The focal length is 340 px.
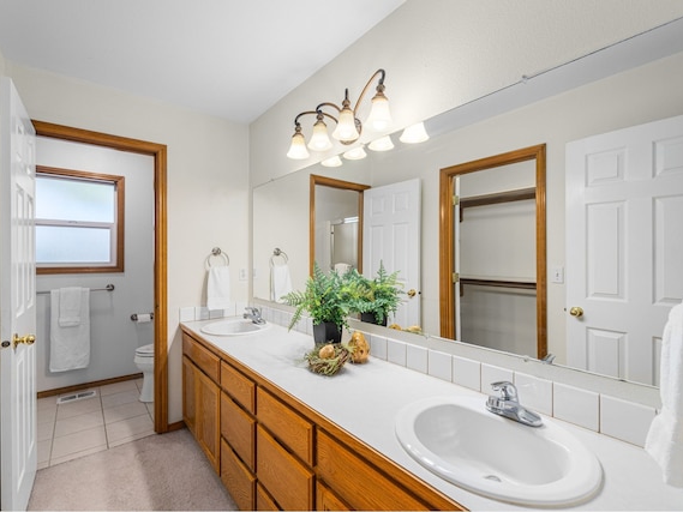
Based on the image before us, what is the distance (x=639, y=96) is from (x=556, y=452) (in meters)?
0.97

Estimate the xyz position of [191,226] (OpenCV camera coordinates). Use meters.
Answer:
(-1.12, -0.23, 2.47)

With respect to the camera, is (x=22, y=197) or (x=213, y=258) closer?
(x=22, y=197)

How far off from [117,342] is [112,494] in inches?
74.4

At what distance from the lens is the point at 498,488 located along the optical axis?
27.8 inches

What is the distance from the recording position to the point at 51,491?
1.73m

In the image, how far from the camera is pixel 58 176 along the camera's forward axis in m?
2.95

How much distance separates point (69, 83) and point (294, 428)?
7.95 feet

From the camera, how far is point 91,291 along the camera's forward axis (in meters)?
3.11

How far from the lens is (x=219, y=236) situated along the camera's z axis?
2599 millimetres

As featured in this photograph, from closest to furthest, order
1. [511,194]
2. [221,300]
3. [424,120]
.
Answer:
1. [511,194]
2. [424,120]
3. [221,300]

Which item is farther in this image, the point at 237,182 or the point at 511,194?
the point at 237,182

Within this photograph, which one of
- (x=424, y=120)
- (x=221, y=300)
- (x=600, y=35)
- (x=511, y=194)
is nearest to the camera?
(x=600, y=35)

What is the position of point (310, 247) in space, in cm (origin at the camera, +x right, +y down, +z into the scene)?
(-21, -6, 217)

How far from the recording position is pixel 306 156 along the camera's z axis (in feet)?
6.75

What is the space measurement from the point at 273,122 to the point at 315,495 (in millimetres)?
2258

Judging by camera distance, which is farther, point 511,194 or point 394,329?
point 394,329

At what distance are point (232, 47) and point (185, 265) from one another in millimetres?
1473

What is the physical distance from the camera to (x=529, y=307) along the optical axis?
1.19m

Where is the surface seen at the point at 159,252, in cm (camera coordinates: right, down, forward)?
(-129, -3, 231)

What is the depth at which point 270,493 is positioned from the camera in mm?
1305

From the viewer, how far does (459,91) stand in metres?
1.32

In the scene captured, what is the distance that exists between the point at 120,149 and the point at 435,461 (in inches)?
101
